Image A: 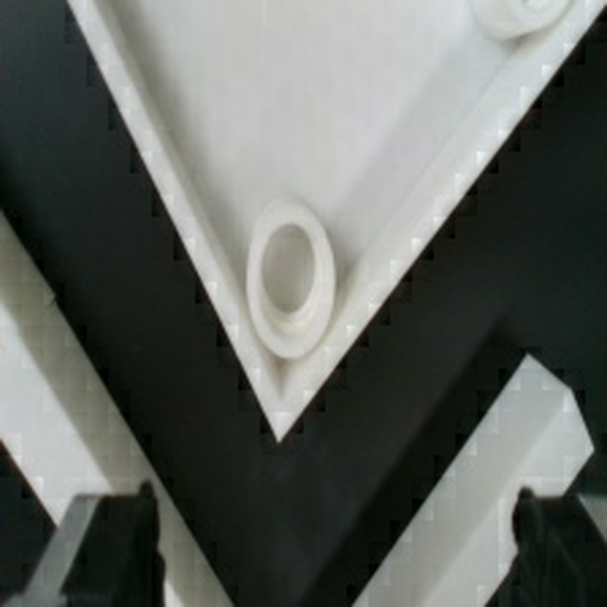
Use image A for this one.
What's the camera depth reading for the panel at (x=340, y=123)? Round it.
approximately 7in
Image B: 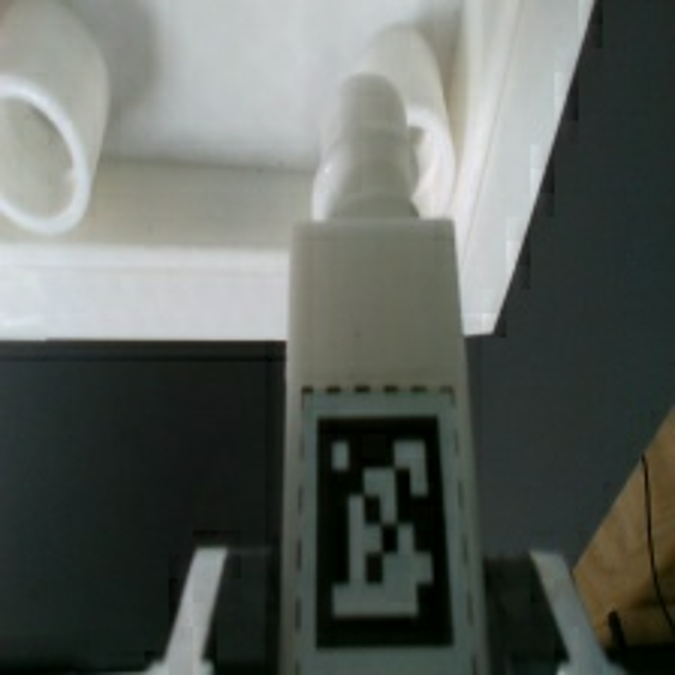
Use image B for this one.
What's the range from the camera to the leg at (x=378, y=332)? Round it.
approximately 3in
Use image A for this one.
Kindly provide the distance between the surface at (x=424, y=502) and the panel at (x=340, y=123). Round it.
approximately 4in
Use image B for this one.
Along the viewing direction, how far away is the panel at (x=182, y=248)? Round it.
approximately 6in
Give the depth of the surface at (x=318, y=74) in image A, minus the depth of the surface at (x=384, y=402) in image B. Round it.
4in
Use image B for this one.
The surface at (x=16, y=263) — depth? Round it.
approximately 6in
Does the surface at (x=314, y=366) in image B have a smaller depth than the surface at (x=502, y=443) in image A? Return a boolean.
true
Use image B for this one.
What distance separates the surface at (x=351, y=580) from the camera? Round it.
approximately 3in
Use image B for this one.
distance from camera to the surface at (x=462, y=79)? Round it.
approximately 6in
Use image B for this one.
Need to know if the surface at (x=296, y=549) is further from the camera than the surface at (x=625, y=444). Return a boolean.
false
